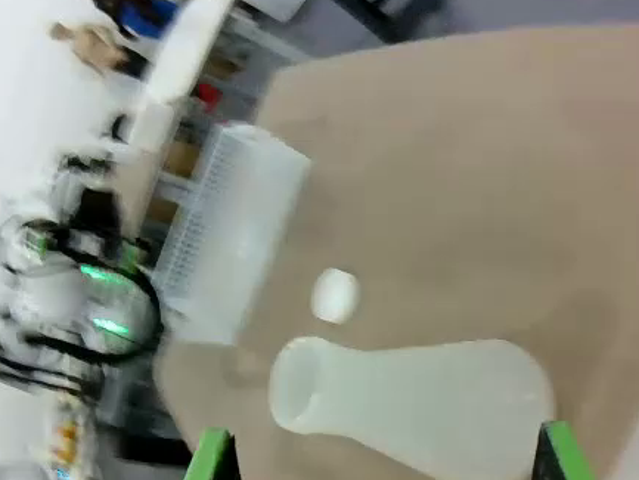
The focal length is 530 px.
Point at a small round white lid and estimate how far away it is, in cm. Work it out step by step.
Location: (332, 296)
Endpoints: (327, 320), (343, 271)
Apparent span = √((343 − 327)² + (320 − 271)²) = 52 px
Actual span ≈ 5.1 cm
Depth = focal length × actual span / apparent span = 530 × 5.1 / 52 = 52.0 cm
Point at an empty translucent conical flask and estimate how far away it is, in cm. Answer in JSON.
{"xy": [416, 396], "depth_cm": 26.7}
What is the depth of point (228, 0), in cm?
140.2
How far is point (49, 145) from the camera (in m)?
3.194
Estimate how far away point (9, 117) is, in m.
2.966
